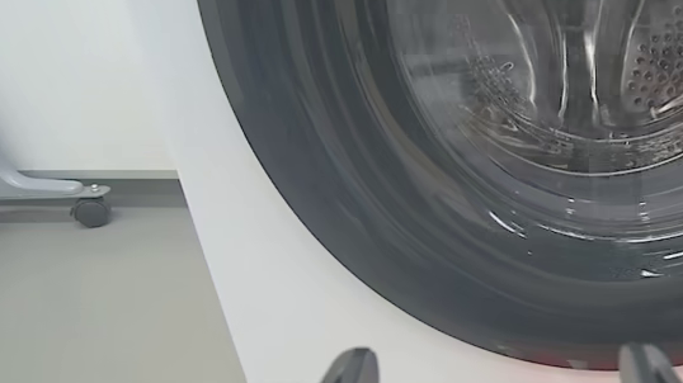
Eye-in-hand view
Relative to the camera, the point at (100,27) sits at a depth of 106.9 centimetres.
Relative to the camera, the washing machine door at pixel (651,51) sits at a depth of 36.3 centimetres.
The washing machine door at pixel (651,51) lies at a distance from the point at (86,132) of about 101.0 centimetres.
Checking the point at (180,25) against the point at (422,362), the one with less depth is the point at (180,25).
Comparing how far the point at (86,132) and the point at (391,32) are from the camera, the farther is the point at (86,132).
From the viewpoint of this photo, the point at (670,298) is 35.9 centimetres away.
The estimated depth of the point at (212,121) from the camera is 40.4 centimetres.
